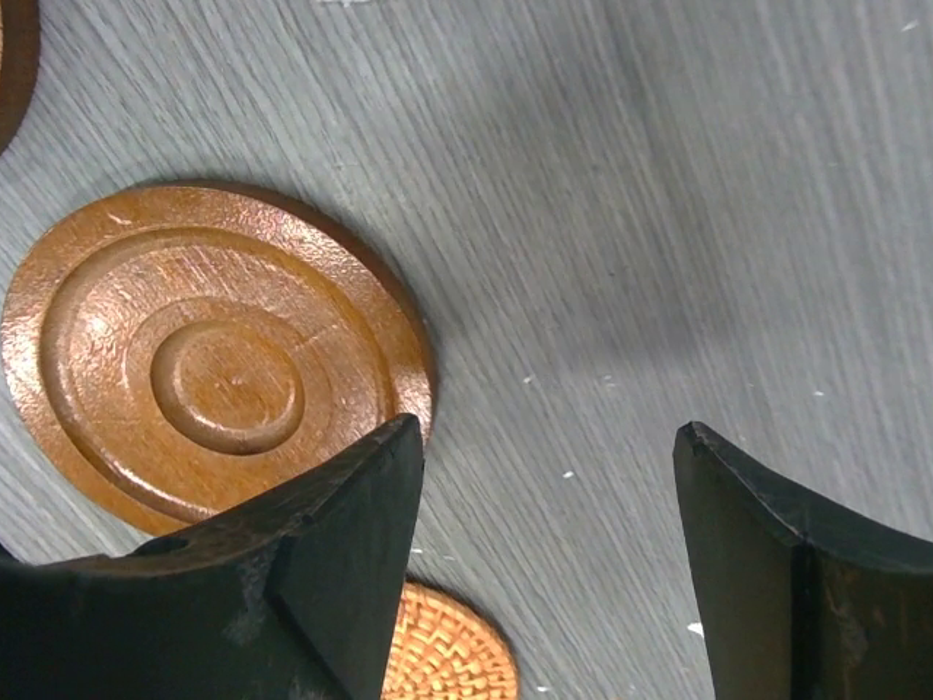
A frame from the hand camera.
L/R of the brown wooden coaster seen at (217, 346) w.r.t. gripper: left
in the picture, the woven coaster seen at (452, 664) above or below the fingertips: below
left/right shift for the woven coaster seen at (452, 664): left 3.4 centimetres
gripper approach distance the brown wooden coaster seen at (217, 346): 2.7 centimetres
